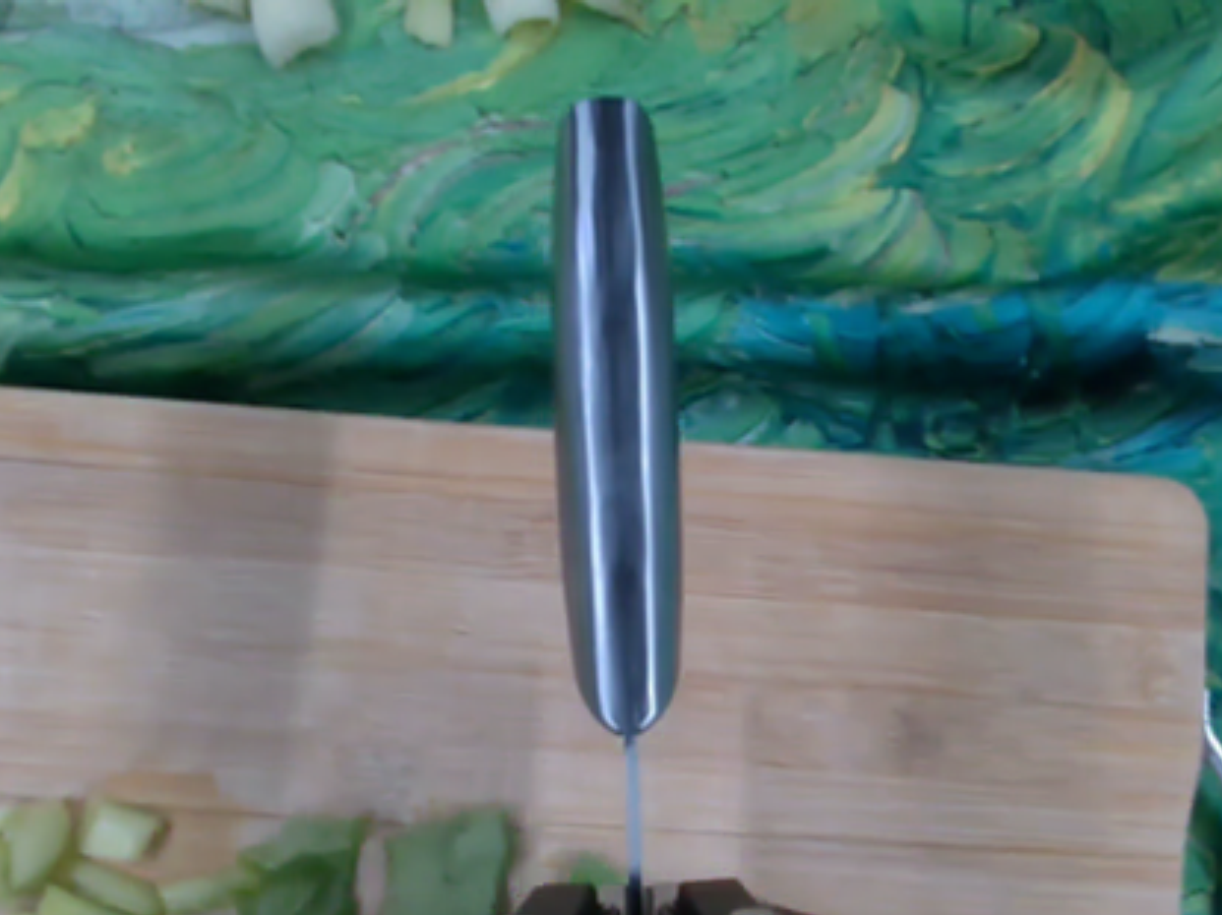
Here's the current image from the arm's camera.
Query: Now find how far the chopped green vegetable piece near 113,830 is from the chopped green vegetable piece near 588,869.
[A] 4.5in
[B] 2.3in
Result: [A]
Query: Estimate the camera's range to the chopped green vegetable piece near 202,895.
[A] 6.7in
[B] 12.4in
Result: [B]
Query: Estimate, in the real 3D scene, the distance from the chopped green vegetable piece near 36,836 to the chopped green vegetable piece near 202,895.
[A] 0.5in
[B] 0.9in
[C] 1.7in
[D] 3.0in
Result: [C]
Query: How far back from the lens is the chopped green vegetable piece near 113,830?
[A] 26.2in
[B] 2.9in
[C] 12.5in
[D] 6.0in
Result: [C]
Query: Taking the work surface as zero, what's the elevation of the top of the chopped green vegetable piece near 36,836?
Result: 0.7in.
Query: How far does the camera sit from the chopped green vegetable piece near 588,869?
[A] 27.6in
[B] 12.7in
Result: [B]
